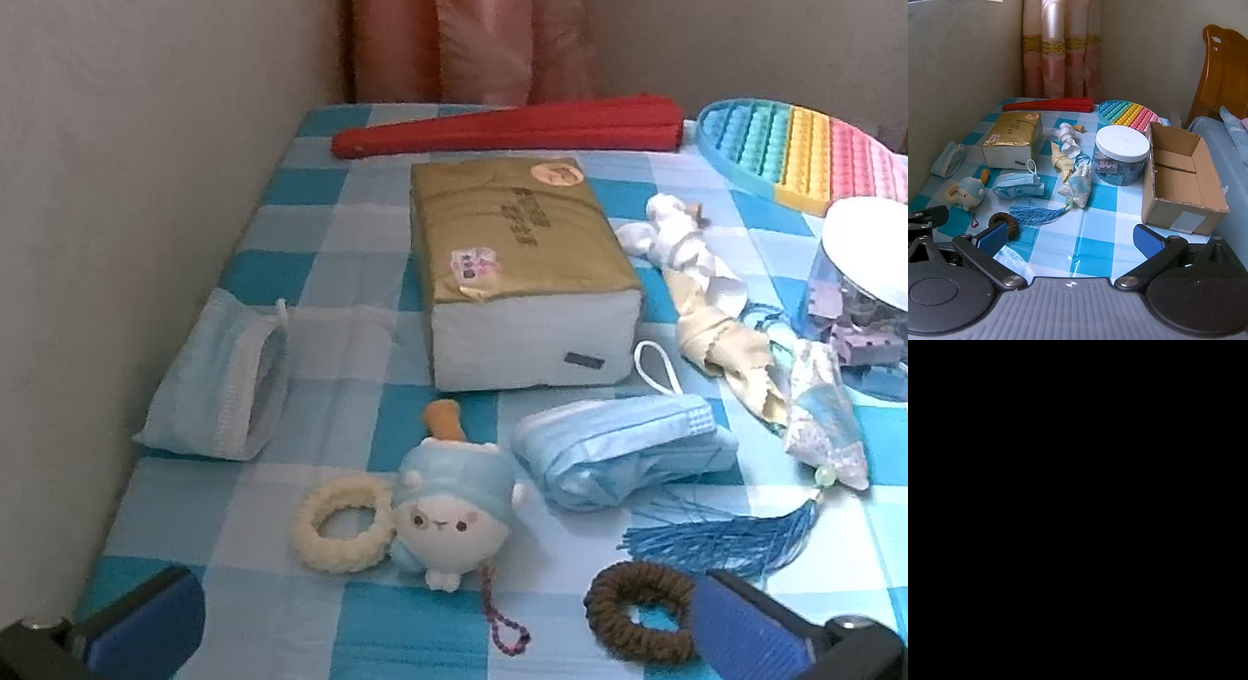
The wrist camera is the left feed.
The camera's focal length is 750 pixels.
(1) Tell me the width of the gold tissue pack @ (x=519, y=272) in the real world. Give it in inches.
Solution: 3.7
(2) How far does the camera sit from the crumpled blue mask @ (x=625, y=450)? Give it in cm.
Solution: 28.2
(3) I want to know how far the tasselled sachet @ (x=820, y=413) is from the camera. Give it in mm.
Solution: 302
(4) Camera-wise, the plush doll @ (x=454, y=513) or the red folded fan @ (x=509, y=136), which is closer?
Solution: plush doll
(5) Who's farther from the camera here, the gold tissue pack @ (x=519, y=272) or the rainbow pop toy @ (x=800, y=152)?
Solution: rainbow pop toy
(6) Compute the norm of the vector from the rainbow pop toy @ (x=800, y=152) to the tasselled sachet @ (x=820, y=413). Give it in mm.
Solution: 335
